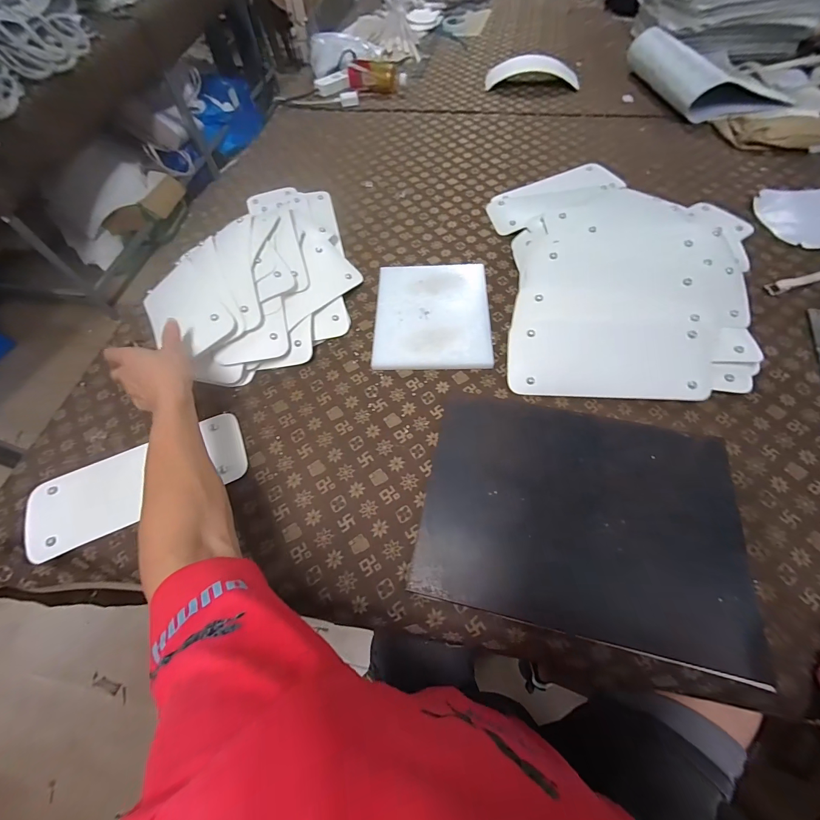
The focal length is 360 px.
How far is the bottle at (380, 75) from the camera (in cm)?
108.8
